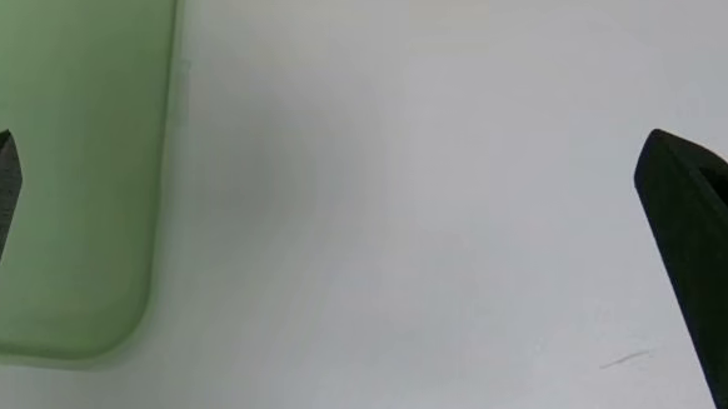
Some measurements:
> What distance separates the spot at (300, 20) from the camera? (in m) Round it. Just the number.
0.37
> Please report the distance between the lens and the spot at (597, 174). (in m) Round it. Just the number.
0.37
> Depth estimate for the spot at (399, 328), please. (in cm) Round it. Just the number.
35
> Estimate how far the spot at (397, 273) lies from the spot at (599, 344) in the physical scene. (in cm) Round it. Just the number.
9
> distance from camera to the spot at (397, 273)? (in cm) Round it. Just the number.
35
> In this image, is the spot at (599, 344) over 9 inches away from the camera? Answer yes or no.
Yes
